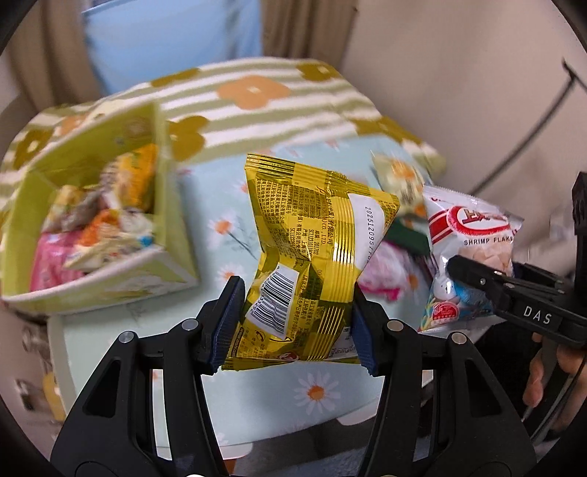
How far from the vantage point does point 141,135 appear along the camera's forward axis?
0.967 feet

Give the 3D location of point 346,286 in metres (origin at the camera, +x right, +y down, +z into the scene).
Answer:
(0.024, 0.022, 0.099)

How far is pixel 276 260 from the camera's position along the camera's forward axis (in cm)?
10.8

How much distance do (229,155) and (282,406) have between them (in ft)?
2.11

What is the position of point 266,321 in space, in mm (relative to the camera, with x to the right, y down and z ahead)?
(-13, 39, 102)

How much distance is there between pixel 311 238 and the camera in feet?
0.33

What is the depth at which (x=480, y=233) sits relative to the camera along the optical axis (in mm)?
158

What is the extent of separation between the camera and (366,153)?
428mm

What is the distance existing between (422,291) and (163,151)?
406mm

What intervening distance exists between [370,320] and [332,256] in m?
0.03

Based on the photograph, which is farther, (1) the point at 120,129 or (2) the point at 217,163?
(2) the point at 217,163

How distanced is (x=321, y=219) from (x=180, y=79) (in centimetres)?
123.6

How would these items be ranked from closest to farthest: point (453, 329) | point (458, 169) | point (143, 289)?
point (453, 329) < point (143, 289) < point (458, 169)

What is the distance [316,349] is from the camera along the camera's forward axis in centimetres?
10.3

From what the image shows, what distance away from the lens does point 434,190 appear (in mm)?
194

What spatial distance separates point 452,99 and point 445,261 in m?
0.91

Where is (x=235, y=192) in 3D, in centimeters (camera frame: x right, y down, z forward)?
(-9.2, -7.2, 34.6)

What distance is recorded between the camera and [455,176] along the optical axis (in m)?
0.76

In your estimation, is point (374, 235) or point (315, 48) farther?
point (315, 48)

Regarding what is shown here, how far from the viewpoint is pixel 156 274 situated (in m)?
0.20

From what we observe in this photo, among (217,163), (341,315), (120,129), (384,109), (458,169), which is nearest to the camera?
(341,315)

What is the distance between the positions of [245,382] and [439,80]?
46.01 inches

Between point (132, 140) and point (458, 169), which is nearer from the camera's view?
point (132, 140)
